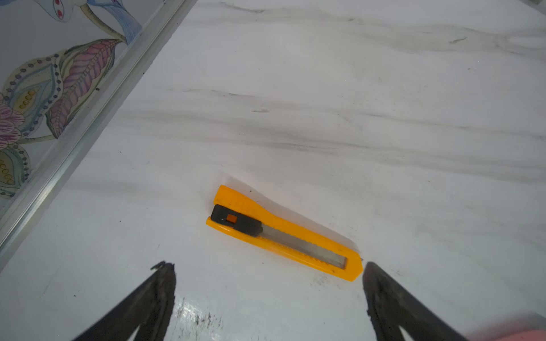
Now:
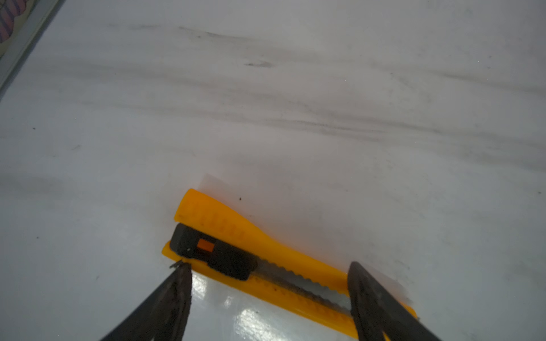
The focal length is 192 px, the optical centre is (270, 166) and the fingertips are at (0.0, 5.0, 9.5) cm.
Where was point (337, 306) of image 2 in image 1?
[312, 253]
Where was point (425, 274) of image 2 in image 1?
[366, 233]
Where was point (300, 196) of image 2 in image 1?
[287, 188]
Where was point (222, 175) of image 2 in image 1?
[239, 176]
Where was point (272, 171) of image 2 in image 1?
[270, 173]
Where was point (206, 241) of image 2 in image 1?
[232, 215]
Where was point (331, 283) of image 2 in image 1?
[308, 238]
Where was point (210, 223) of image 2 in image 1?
[235, 204]
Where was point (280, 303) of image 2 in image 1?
[276, 251]
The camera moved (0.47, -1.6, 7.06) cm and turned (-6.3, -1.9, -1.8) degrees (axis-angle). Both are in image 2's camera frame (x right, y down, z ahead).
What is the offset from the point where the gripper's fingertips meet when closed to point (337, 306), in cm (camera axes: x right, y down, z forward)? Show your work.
Match in image 1: (312, 253)
Lens distortion: small
Corrected for the turn = (312, 253) rotated by (6.3, 1.9, 1.8) degrees = (314, 231)
Parallax in y = 231 − 306 = -75 px
Pixels from centre = 231 − 166 = 65 px
Depth = (focal length × move down − pixels from centre × move ahead) / parallax = (192 × (-1.6) − 65 × 7.06) / (-75) = (-307.2 − 458.9) / (-75) = -766.1 / (-75) = 10.2 cm
Right of the camera ≈ 3.6 cm
Down from the camera ≈ 7.0 cm
From the fingertips = (right, down, depth) − fingertips = (3.6, 7.0, 10.2) − (0.0, 5.0, 9.5) = (3.6, 2.0, 0.7) cm
Between the fingers? no
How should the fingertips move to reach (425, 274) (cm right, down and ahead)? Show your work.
Match in image 1: (366, 233)
Lens distortion: small
Corrected for the turn = (366, 233) rotated by (6.3, 1.9, 1.8) degrees = (369, 214)
Parallax in y = 214 − 274 = -60 px
Pixels from centre = 214 − 166 = 48 px
Depth = (focal length × move down − pixels from centre × move ahead) / parallax = (192 × (-1.6) − 48 × 7.06) / (-60) = (-307.2 − 338.88) / (-60) = -646.08 / (-60) = 10.8 cm
Right of the camera ≈ 8.8 cm
Down from the camera ≈ 5.7 cm
From the fingertips = (right, down, depth) − fingertips = (8.8, 5.7, 10.8) − (0.0, 5.0, 9.5) = (8.8, 0.7, 1.3) cm
Between the fingers? no
